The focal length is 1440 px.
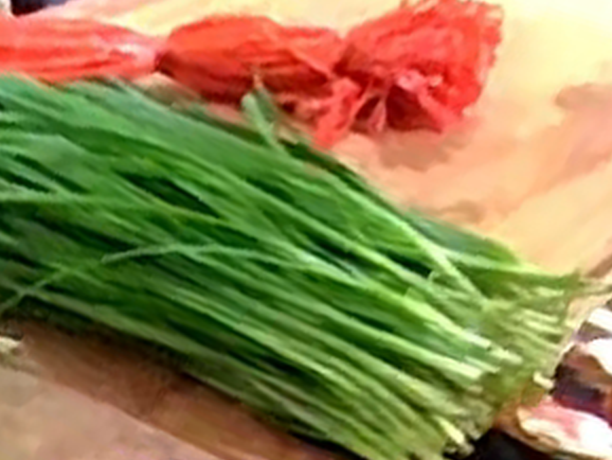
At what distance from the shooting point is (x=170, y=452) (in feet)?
2.01

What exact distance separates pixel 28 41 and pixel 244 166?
0.23 metres

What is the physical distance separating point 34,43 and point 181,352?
29.4 centimetres

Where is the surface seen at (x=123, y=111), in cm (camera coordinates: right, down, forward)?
(-9.5, -6.2, 75.2)

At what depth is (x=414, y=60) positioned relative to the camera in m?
0.86

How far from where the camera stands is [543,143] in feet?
2.97

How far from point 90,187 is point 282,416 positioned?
0.15 metres

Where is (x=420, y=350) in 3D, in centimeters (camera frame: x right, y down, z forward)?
(4.6, 4.9, 60.0)

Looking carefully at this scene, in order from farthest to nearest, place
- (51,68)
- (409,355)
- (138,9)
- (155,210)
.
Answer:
(138,9) > (51,68) > (155,210) > (409,355)

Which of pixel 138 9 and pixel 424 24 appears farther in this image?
pixel 138 9

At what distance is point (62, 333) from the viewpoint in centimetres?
64.6

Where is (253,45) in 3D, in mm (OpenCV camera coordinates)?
(-32, -110, 863)

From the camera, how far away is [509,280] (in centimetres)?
64.8

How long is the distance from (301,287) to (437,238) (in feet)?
0.24

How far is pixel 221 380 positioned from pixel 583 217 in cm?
29.0

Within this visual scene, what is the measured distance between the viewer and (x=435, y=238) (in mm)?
664

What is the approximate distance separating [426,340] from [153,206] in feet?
0.48

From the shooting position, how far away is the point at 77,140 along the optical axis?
712mm

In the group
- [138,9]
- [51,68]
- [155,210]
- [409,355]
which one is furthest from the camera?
[138,9]

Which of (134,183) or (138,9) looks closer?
(134,183)

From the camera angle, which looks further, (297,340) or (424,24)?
(424,24)

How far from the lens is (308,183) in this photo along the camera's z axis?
68.3 centimetres

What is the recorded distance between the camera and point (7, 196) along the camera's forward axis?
683 mm
